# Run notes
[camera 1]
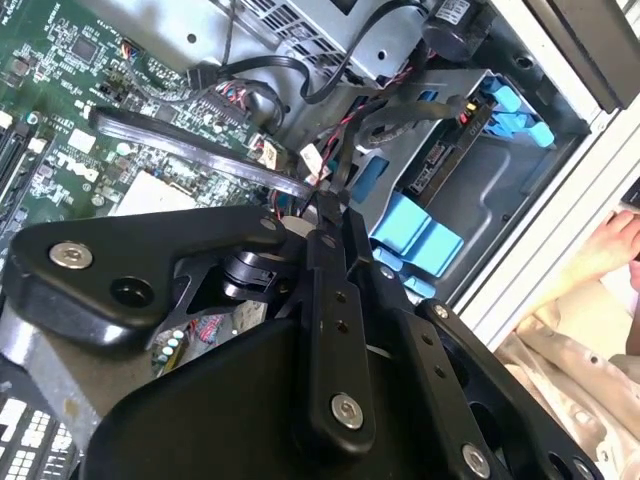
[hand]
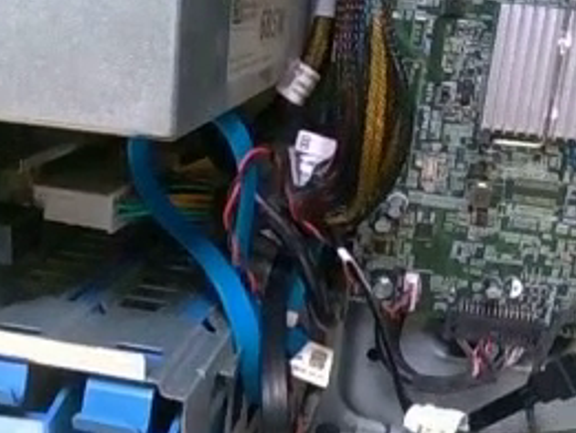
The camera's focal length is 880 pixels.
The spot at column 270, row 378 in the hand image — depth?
Approx. 226 millimeters.

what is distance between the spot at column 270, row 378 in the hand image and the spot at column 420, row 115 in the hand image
Approx. 117 millimeters.

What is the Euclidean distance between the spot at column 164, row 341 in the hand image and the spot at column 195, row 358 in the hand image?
Approx. 9 millimeters.

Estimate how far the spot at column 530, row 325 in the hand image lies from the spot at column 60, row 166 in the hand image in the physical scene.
Approx. 171 millimeters.

